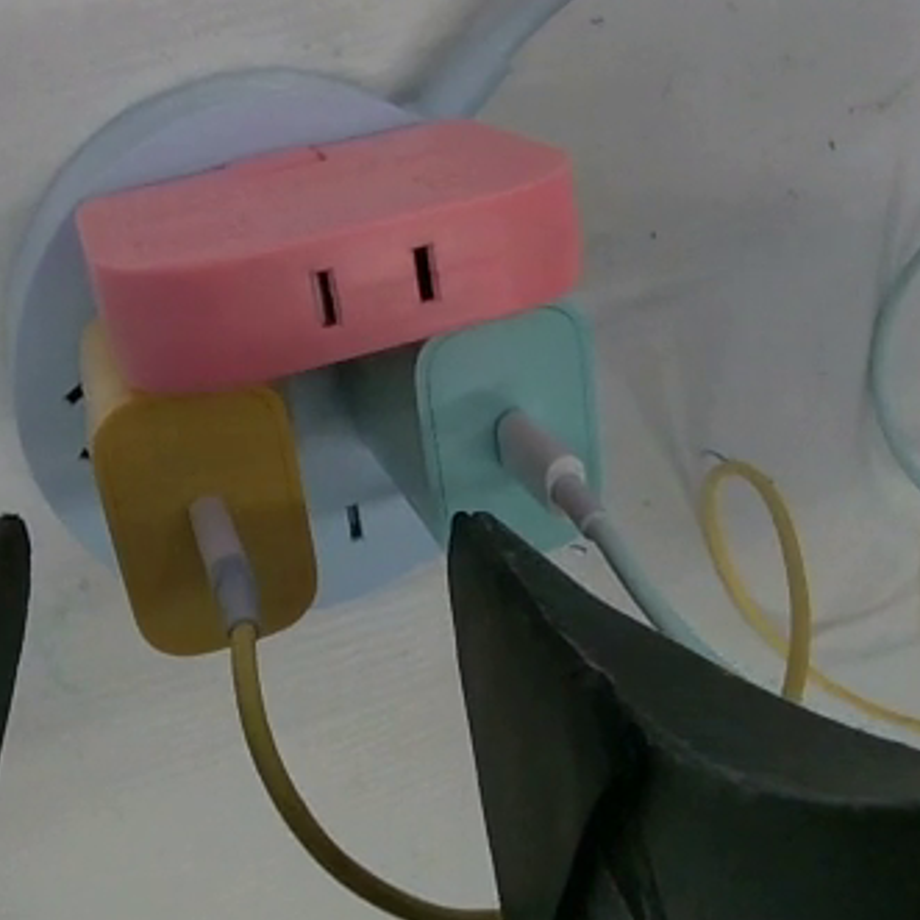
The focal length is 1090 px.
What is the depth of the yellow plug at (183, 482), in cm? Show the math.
Actual size: about 2.7 cm
Opposite edges: (100, 497), (295, 462)
Apparent size = sqrt((295 - 100)^2 + (497 - 462)^2) = 198 px
Distance from the camera = focal length * actual size / apparent size = 1090 * 2.7 / 198 = 14.9 cm
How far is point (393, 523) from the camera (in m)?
0.213
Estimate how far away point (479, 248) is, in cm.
13.2
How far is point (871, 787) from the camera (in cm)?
6.2
